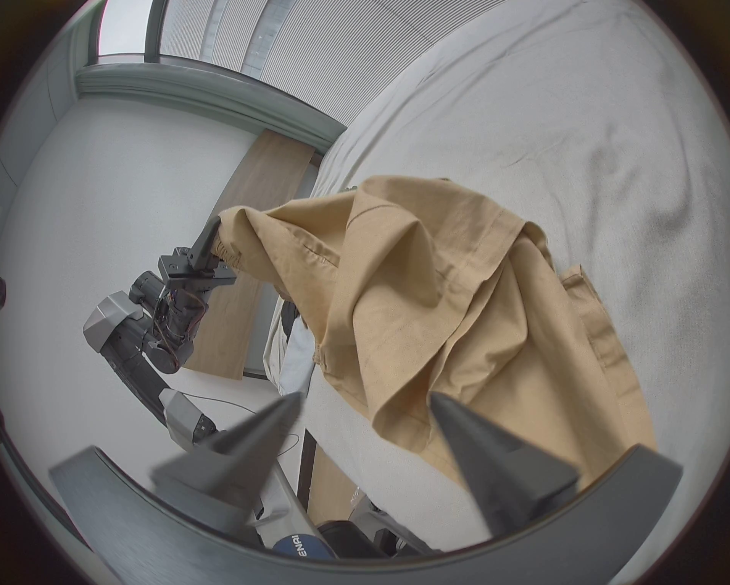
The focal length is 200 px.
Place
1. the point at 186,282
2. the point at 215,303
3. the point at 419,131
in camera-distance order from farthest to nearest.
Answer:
1. the point at 215,303
2. the point at 419,131
3. the point at 186,282

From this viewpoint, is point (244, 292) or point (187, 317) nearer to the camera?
point (187, 317)

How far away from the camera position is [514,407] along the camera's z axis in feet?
0.405

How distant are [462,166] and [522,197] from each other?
11.4 centimetres

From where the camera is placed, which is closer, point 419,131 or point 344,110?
point 419,131

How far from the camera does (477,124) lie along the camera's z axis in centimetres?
22.3

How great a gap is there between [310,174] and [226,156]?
57.1cm

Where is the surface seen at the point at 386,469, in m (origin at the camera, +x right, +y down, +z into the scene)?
(0.028, 0.226, 0.201)

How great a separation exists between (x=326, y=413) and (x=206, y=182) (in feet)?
4.270

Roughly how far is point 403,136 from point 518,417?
552 mm

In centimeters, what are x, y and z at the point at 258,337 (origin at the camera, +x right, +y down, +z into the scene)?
(-53.3, 22.6, 90.8)

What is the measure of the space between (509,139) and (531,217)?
4.97 inches

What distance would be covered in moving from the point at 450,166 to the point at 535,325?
0.257 metres

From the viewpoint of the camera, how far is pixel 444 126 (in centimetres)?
28.6

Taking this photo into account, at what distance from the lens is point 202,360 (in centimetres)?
73.2

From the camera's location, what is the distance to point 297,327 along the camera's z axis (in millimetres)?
541

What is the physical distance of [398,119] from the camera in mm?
445

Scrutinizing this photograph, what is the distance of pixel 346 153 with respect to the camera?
0.740 meters

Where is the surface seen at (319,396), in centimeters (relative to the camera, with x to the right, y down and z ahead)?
(-9.8, 22.2, 38.8)

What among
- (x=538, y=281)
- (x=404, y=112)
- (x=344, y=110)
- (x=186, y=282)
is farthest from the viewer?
(x=344, y=110)

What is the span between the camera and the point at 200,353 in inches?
28.85

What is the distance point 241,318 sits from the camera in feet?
2.818

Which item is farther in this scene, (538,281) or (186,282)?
(186,282)
